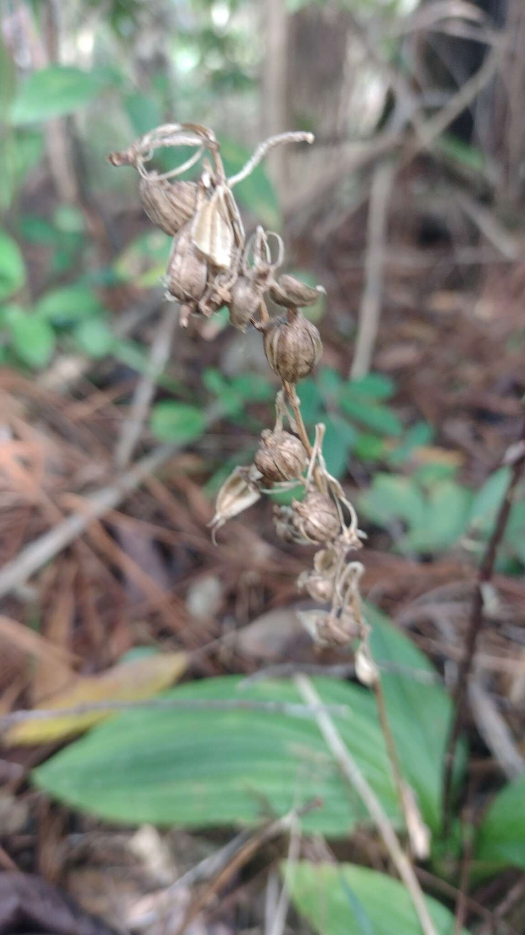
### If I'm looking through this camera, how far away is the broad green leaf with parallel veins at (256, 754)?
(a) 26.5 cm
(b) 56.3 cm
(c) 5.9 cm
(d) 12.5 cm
(a) 26.5 cm

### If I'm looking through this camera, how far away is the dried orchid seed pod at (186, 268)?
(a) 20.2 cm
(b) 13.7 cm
(b) 13.7 cm

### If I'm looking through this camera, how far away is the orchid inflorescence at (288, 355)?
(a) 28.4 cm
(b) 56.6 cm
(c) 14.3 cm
(c) 14.3 cm

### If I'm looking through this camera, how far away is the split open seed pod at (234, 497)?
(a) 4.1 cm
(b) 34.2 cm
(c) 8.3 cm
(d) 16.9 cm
(d) 16.9 cm

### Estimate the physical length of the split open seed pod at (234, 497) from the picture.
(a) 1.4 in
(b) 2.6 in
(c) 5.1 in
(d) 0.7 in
(d) 0.7 in

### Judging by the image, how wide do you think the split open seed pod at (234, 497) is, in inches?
0.3 in

